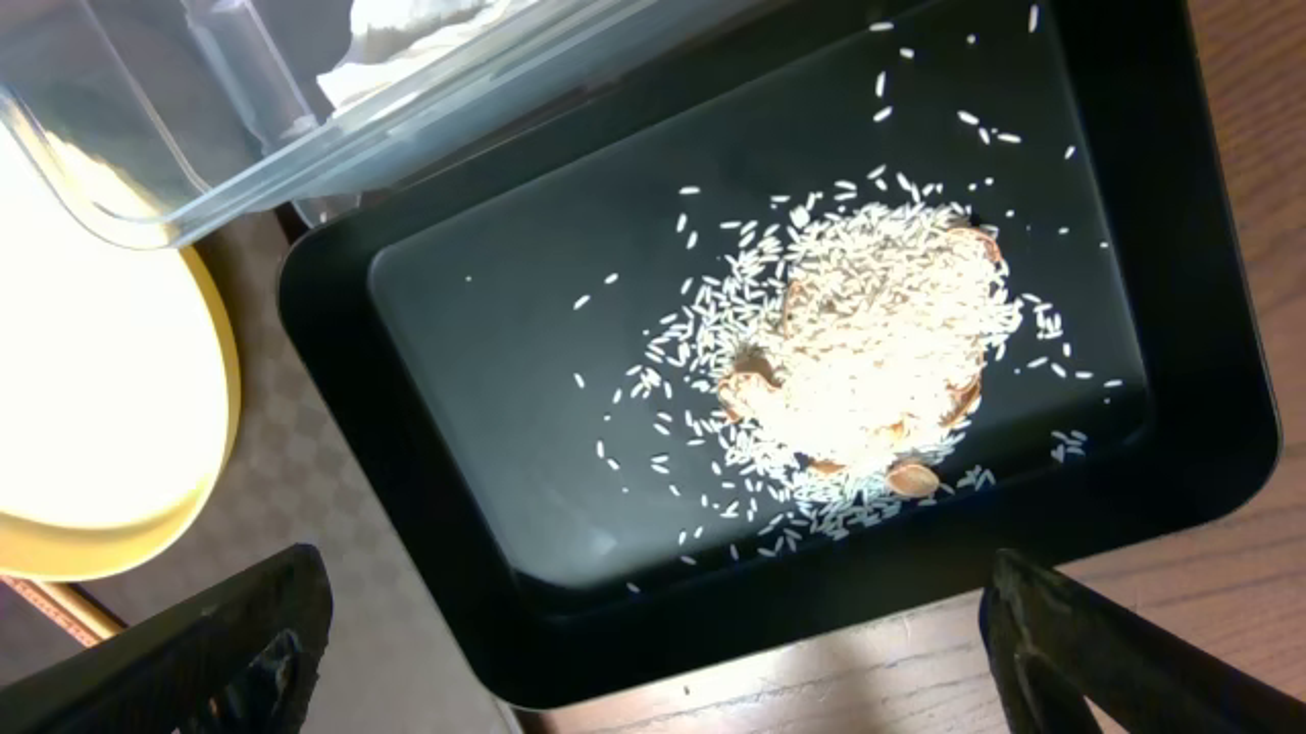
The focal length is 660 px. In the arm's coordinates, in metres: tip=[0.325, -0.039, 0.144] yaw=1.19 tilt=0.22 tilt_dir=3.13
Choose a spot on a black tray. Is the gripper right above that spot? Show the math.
Black tray: pixel (441, 353)
Going straight down, the gripper lands at: (682, 367)
Gap right in the image ≈ -0.092 m
Gap up in the image ≈ 0.003 m
Image right, in the arm's axes = (cos(yaw), sin(yaw)) = (cos(1.19), sin(1.19)) = (0.372, 0.928)
Image up, in the arm's axes = (-sin(yaw), cos(yaw)) = (-0.928, 0.372)
Move = gap right × image right + gap up × image up = -0.092 × (0.372, 0.928) + 0.003 × (-0.928, 0.372) = (-0.037, -0.084) m
New position = tip + move = (0.325, -0.039) + (-0.037, -0.084) = (0.288, -0.123) m
Distance to move = √((-0.037)² + (-0.084)²) = 0.092 m
Lined up (within 0.02 m)? 0.092 ≥ 0.02, so no
